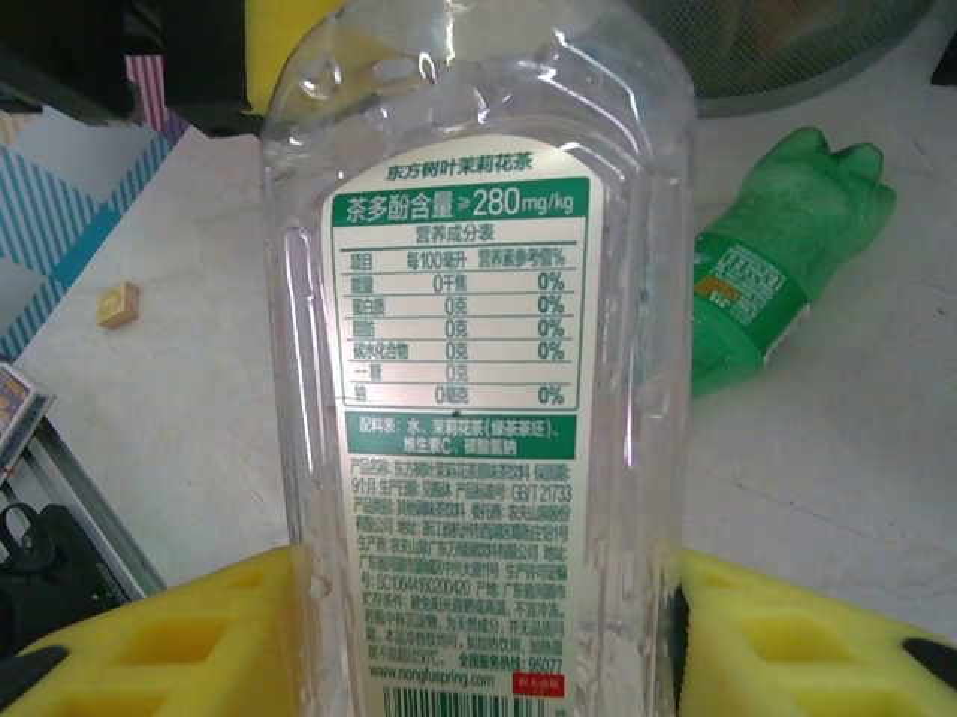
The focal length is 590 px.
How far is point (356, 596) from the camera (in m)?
0.077
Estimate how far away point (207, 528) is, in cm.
38.0
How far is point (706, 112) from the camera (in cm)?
33.9
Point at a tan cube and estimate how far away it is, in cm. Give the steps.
Pixel: (117, 306)
Edges: (118, 284), (118, 326)
Size in the image = 326 - 284 = 42 px
True size ~ 3.4 cm
Depth = focal length * true size / size in the image = 590 * 3.4 / 42 = 47.8 cm
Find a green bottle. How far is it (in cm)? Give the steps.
Pixel: (812, 208)
Edges: (721, 215), (815, 298)
Size in the image = sqrt((815 - 721)**2 + (298 - 215)**2) = 125 px
True size ~ 5.4 cm
Depth = focal length * true size / size in the image = 590 * 5.4 / 125 = 25.5 cm
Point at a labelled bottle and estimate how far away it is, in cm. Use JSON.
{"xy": [476, 157], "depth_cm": 6.9}
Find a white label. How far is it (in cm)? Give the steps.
Pixel: (464, 245)
Edges: (340, 426), (589, 426)
Size in the image = 589 - 340 = 249 px
True size ~ 3.1 cm
Depth = focal length * true size / size in the image = 590 * 3.1 / 249 = 7.3 cm
